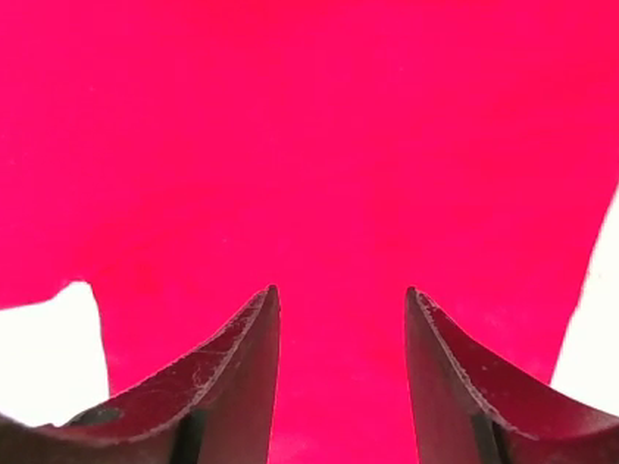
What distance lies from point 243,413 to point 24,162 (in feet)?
0.60

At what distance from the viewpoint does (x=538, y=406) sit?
0.08 meters

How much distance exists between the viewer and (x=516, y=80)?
21.3 centimetres

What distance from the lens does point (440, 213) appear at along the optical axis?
0.22 m

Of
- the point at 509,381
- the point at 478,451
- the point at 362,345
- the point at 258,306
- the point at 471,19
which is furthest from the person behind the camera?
the point at 362,345

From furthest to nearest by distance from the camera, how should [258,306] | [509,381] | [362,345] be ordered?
[362,345], [258,306], [509,381]

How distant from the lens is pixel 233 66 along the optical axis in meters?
0.22

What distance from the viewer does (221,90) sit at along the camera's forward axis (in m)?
0.22

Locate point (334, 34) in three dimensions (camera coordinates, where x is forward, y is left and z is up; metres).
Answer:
(0.217, -0.010, 0.075)

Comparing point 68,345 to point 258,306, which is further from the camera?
point 68,345

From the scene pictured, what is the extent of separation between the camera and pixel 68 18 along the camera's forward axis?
0.23 m

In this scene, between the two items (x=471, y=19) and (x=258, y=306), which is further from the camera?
(x=471, y=19)

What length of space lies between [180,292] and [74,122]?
79 millimetres

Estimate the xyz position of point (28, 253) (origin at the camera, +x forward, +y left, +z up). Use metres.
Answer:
(0.240, 0.113, -0.009)

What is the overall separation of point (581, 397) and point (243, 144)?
17.1cm

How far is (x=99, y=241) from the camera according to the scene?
0.776 ft

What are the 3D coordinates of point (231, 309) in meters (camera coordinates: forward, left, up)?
(0.236, 0.031, -0.031)

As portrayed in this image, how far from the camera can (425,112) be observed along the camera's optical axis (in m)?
0.22

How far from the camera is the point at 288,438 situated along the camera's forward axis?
0.24m

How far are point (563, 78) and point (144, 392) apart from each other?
0.632ft

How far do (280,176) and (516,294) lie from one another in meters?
0.10

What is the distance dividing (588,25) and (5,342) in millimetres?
266
